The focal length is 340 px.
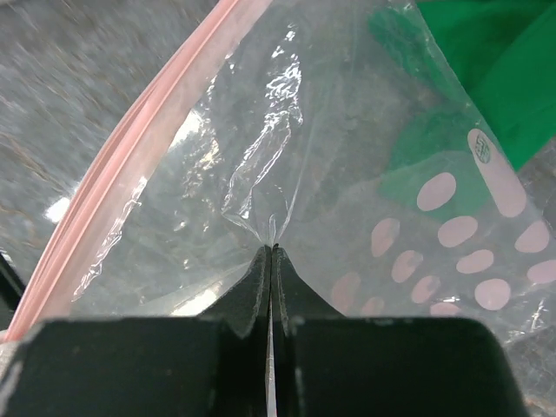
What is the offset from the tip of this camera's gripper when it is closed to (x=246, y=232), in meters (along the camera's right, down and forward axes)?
(-0.024, -0.001, 0.142)

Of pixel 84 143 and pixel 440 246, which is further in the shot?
pixel 440 246

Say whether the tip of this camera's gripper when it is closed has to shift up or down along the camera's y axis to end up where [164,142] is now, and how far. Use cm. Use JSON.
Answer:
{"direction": "up", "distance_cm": 4.7}

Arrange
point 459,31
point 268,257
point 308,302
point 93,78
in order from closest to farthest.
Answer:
1. point 308,302
2. point 268,257
3. point 459,31
4. point 93,78

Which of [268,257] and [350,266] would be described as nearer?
[268,257]

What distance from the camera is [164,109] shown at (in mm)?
126

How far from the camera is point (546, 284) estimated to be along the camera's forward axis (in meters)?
0.30

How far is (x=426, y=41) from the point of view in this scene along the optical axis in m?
0.28

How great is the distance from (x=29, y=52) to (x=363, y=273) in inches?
13.32

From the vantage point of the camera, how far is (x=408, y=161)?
0.30 meters

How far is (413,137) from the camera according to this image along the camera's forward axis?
0.978ft

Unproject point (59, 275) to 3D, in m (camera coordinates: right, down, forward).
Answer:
(-0.077, 0.024, 0.119)

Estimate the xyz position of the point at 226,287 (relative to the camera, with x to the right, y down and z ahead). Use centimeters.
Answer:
(-4.3, 6.7, 29.1)

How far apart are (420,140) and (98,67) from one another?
28.2cm

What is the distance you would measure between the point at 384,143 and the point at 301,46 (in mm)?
111

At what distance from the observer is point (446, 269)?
0.30 m

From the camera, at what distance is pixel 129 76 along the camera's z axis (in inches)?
11.13

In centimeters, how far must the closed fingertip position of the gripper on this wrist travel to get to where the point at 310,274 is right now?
15.9

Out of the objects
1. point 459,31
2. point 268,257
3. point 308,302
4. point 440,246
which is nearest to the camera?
point 308,302

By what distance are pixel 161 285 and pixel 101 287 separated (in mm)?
50

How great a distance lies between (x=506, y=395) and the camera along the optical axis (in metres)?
0.03

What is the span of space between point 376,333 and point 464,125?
12.37 inches

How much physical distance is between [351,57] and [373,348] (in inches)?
12.00

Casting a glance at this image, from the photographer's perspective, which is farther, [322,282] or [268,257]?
[322,282]

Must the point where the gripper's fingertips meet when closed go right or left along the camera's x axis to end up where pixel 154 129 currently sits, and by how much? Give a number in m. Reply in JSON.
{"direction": "left", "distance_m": 0.044}

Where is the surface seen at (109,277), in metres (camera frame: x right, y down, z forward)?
(-0.142, 0.058, 0.286)

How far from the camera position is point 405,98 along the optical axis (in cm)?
29.6
